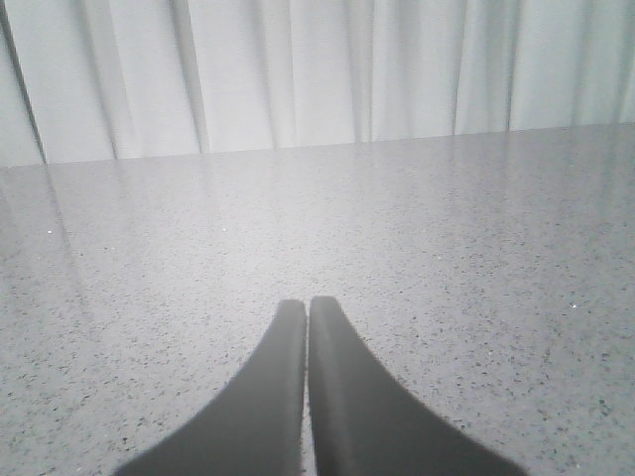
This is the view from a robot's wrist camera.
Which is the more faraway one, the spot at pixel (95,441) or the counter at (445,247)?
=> the counter at (445,247)
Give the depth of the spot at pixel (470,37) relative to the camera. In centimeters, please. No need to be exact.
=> about 71 cm
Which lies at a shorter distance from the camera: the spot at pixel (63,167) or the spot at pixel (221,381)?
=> the spot at pixel (221,381)
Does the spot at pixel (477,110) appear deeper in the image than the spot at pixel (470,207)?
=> yes
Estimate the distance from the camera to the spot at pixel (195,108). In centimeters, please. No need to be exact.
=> about 75 cm
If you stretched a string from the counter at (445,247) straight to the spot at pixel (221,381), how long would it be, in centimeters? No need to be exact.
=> about 22 cm
